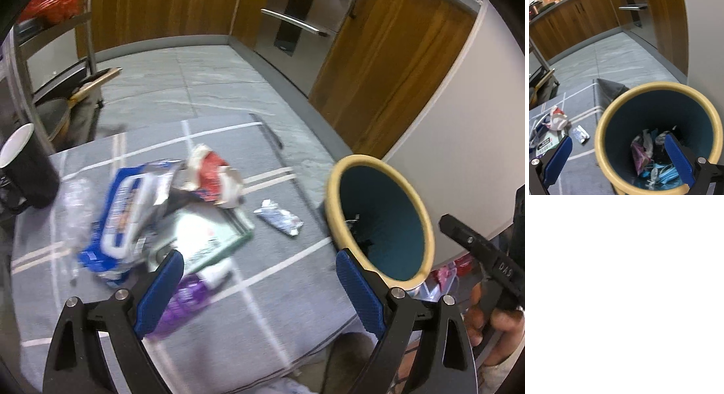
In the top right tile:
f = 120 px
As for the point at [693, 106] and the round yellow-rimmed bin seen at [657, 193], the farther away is the point at [693, 106].
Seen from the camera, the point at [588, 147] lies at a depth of 10 in.
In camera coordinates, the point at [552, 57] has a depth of 58 in.
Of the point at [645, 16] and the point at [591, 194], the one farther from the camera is the point at [645, 16].
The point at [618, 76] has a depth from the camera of 32 in.
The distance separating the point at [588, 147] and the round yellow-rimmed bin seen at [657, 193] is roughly 7 in.
